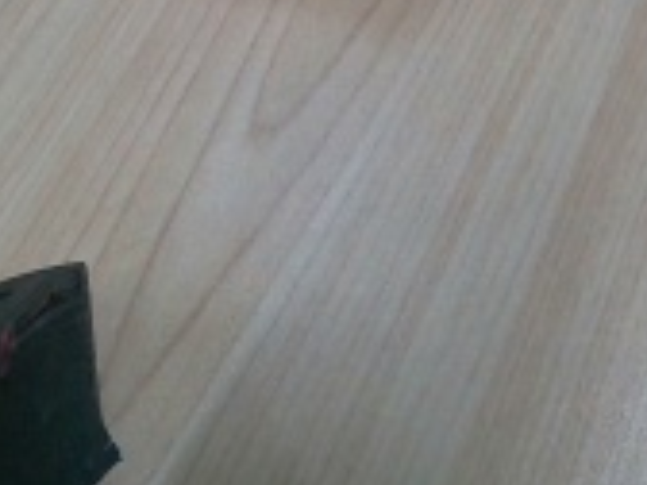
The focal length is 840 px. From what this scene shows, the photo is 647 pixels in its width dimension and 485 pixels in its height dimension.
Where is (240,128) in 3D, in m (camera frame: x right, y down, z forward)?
(-0.013, -0.018, 0.134)

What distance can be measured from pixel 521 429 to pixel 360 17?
7.3 centimetres

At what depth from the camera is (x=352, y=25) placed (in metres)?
0.140

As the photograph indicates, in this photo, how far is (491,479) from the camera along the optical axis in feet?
0.333

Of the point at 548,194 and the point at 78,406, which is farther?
the point at 548,194

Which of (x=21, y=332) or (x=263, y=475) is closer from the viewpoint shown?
(x=21, y=332)

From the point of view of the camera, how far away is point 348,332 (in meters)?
0.114

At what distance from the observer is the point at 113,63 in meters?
0.146

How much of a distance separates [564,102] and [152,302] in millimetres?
68

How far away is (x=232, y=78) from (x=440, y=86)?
0.112 feet

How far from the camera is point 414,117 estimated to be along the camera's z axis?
0.424 ft

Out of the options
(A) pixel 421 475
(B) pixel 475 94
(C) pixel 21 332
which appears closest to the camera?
(C) pixel 21 332

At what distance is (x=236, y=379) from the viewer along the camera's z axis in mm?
114

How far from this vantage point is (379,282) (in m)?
0.117

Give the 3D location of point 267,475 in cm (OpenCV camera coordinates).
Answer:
(-0.7, 3.0, 10.7)

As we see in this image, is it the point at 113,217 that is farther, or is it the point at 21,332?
the point at 113,217

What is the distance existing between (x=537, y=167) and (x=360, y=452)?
49 millimetres

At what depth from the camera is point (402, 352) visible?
0.112 m

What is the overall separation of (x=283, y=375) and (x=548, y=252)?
4.0 centimetres

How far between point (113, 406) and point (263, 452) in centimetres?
2.3

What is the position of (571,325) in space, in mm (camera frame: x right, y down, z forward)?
(33, 11, 109)

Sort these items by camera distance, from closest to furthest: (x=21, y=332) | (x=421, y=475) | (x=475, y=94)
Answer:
(x=21, y=332), (x=421, y=475), (x=475, y=94)

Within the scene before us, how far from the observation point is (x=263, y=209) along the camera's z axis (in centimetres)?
12.6
